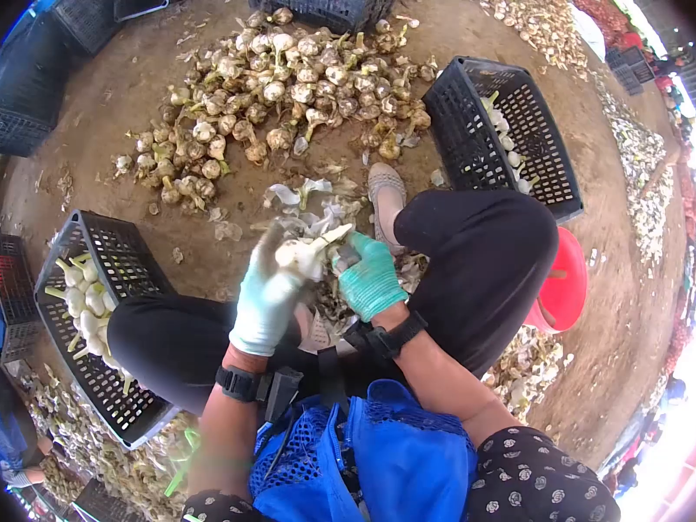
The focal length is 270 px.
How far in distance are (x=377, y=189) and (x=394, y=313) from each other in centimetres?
38.7

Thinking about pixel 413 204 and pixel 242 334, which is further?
pixel 413 204

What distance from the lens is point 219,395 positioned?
242 mm

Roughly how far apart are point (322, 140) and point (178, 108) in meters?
0.438

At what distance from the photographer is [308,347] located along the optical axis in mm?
489

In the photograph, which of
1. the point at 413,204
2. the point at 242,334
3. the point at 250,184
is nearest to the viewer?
the point at 242,334

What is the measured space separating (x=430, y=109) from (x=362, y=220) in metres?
0.377

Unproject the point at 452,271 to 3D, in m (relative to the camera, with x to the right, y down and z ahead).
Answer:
(0.128, 0.013, 0.311)

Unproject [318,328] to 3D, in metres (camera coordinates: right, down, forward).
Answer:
(-0.059, 0.136, 0.521)

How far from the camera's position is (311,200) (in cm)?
61.7

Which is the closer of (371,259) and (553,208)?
(371,259)

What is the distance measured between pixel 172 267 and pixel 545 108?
1090 millimetres

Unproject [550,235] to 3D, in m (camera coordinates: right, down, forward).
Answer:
(0.231, -0.029, 0.240)

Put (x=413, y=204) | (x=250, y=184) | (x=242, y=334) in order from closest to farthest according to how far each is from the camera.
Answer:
1. (x=242, y=334)
2. (x=413, y=204)
3. (x=250, y=184)

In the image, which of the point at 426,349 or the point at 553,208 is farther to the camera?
the point at 553,208

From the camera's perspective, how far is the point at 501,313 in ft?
0.865

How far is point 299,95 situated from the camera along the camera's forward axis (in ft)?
1.703

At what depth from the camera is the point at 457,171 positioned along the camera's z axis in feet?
2.134

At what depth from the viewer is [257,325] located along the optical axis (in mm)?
263

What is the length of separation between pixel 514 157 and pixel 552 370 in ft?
2.677

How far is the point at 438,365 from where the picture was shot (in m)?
0.259

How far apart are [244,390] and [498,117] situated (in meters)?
0.898

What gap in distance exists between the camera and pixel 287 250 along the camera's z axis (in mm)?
283
